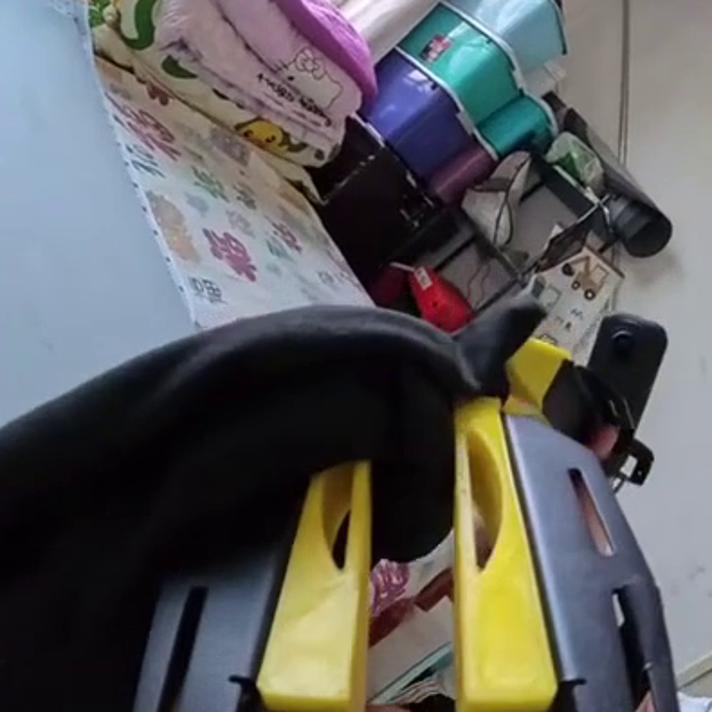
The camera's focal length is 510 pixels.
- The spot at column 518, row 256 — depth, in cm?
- 261.9 centimeters
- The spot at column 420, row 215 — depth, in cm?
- 266.4 centimeters
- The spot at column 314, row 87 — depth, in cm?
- 166.6 centimeters
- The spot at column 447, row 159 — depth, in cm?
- 250.4 centimeters
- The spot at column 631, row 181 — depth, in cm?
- 235.5 centimeters
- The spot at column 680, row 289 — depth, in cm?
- 237.1 centimeters
